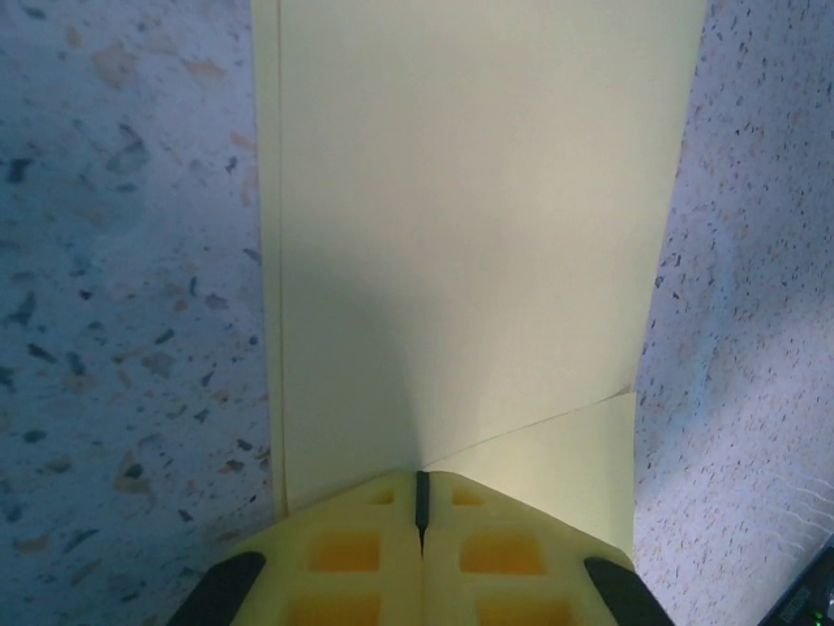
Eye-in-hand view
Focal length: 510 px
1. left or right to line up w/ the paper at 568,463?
right
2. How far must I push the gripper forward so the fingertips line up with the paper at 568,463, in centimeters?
2.9
